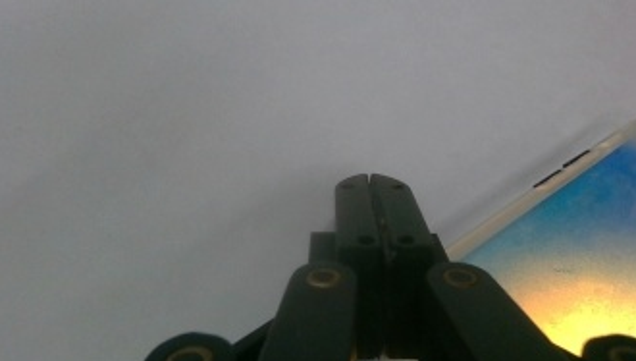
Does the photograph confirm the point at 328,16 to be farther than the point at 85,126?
Yes

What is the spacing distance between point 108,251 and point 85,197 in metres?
0.01

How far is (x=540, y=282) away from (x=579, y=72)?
76 mm

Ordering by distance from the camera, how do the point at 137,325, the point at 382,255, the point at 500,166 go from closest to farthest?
the point at 382,255 → the point at 137,325 → the point at 500,166

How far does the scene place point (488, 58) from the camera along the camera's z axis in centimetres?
13.8

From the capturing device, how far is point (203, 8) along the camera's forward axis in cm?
12.8

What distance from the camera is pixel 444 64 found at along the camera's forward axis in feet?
0.44

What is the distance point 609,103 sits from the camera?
14.0 centimetres

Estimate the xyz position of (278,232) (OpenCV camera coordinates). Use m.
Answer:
(-0.010, 0.014, 0.110)

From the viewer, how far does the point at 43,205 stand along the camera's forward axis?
10.4cm

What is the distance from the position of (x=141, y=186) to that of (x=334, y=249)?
0.186ft

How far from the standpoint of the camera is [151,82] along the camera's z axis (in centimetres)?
11.8

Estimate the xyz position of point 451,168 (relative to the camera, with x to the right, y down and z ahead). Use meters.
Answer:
(0.040, -0.003, 0.123)

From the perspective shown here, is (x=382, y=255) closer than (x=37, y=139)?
Yes

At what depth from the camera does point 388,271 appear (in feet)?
0.25

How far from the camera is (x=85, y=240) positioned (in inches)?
4.04

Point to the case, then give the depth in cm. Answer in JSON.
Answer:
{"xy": [613, 251], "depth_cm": 12.2}

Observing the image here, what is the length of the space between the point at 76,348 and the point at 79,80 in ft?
0.23
